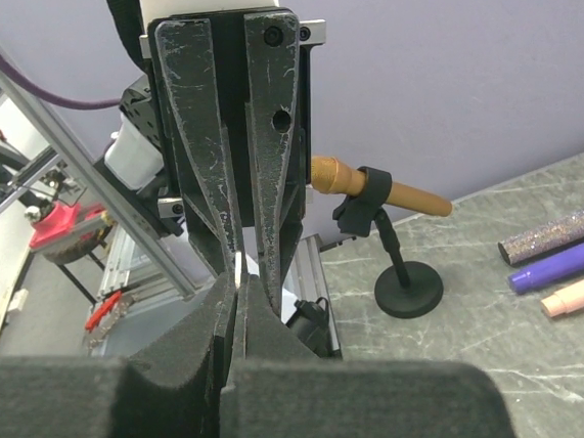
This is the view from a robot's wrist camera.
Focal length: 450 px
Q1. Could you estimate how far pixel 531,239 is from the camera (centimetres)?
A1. about 70.6 cm

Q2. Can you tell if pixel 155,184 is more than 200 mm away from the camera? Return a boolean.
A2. true

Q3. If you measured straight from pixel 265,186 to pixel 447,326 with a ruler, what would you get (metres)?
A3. about 0.597 m

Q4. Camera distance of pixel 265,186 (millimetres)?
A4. about 171 mm

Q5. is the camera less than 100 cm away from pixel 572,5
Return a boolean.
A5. true

